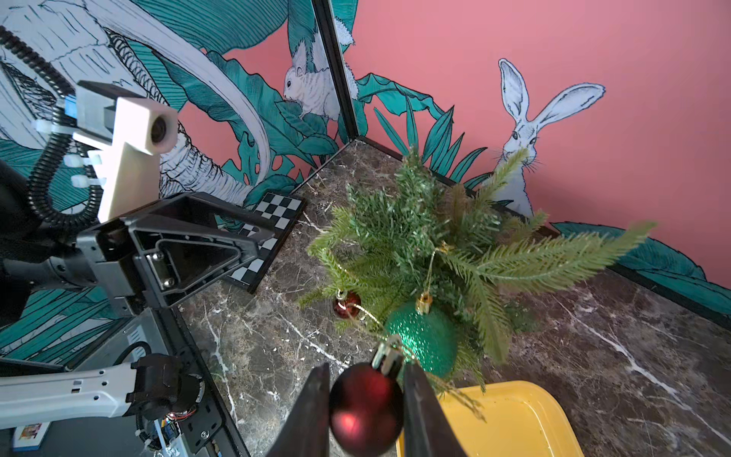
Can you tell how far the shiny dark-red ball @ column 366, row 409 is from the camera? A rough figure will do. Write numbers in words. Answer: three inches
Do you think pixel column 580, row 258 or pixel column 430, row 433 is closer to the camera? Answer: pixel column 430, row 433
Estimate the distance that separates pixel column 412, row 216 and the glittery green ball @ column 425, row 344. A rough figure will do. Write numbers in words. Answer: four inches
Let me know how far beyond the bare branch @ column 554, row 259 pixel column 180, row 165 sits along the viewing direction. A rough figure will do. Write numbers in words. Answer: seventeen inches
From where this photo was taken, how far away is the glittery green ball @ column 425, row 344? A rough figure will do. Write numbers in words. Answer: seven inches
